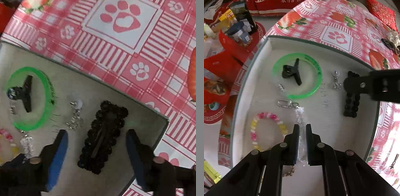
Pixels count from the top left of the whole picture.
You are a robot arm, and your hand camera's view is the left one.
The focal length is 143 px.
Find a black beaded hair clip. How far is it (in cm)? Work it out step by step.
Location: (102, 139)
Edge pixels: (87, 131), (116, 143)
Size in the image = √((116 − 87)² + (143 − 131)²) = 31 px
True size ≈ 3.2 cm
Depth = focal length × true size ÷ size in the image = 143 × 3.2 ÷ 31 = 14.8 cm
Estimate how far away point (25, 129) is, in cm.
15.4
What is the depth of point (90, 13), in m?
0.153
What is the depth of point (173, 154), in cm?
12.7
